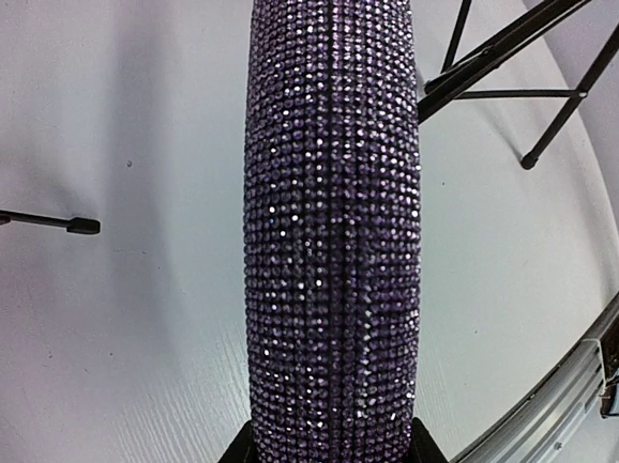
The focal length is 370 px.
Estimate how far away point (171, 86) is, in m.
0.25
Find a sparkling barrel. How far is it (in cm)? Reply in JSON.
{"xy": [332, 267], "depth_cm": 6.7}
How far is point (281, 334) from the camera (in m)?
0.07
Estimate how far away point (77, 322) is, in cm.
19.8
